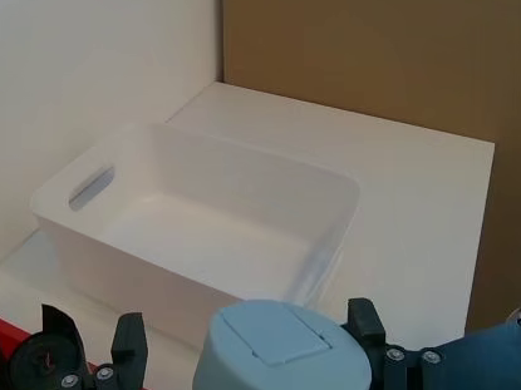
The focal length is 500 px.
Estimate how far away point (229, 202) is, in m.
0.617
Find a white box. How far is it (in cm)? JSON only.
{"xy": [171, 223], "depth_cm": 62.6}
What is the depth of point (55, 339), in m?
0.306
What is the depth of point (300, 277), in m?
0.548
